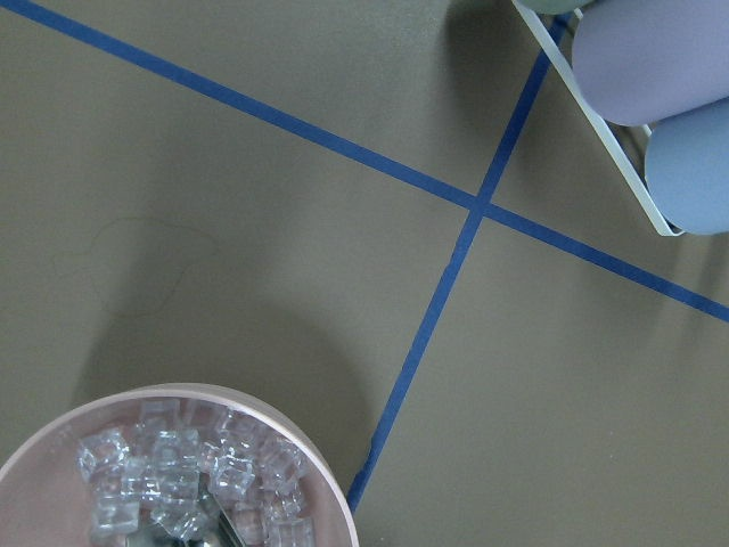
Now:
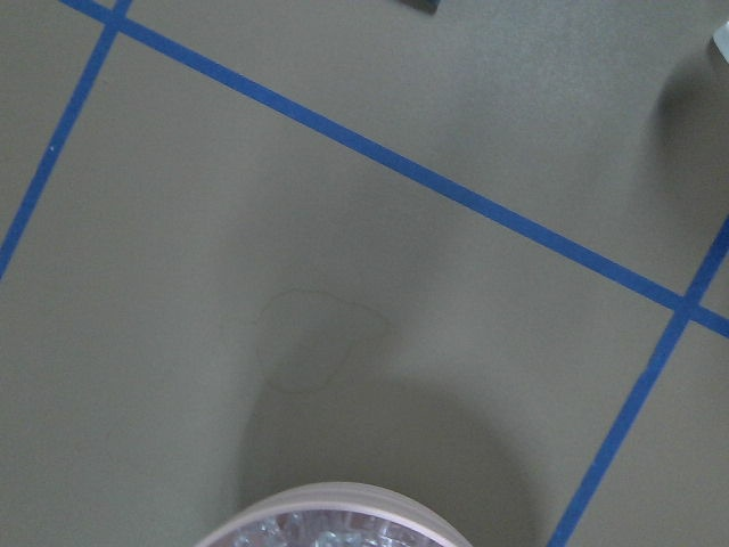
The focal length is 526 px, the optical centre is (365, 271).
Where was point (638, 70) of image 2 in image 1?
out of view
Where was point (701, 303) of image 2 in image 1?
[491, 201]
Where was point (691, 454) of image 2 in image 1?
[492, 332]
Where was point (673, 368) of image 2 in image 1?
[472, 260]
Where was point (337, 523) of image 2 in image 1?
[174, 422]
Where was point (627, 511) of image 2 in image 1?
[443, 387]
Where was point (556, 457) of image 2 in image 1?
[380, 348]
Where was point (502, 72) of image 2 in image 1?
out of view
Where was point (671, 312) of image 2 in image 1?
[467, 211]
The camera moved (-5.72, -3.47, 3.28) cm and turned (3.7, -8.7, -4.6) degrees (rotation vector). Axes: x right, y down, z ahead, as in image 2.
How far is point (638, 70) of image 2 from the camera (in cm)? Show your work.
In image 1: out of view, so can't triangulate
Depth ≈ 31.3 cm
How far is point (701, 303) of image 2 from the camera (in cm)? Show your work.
In image 1: (491, 201)
Lens distortion: small
With the camera's turn undone = (491, 201) rotated by (-3.7, 8.7, 4.6) degrees = (582, 247)
Parallax in x = 582 - 701 = -119 px
Pixels from centre = 582 - 365 = 217 px
Depth = (focal length · move right - pixels from centre · move ahead) / parallax = (526 · (-5.72) - 217 · 3.28) / (-119) = (-3008.72 - 711.76) / (-119) = -3720.48 / (-119) = 31.3 cm
